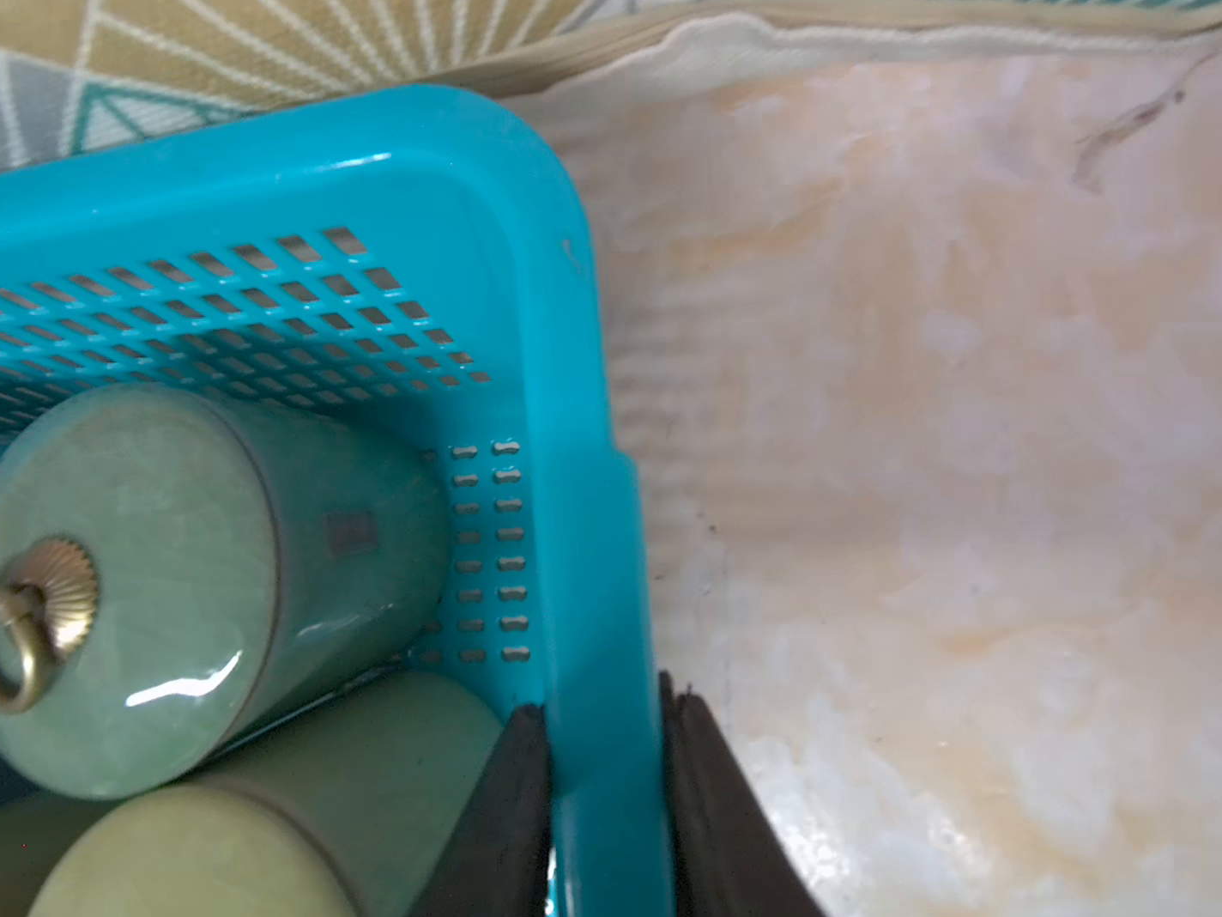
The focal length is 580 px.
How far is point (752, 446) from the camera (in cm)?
18.6
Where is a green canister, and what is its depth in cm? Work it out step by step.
Pixel: (205, 551)
Edges: (91, 390), (274, 719)
Size in pixels = sqrt((274 - 91)**2 + (719 - 390)**2) = 376 px
Real size ~ 7.9 cm
Distance = focal length * real size / size in pixels = 580 * 7.9 / 376 = 12.2 cm
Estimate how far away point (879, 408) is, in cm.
18.0
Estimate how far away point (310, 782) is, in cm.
12.2
